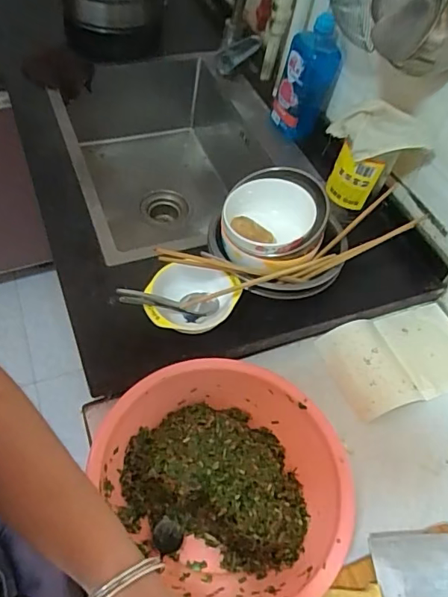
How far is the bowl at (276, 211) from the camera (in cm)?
73.2
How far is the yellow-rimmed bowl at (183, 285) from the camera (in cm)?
70.3
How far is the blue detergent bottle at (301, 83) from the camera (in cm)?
94.2
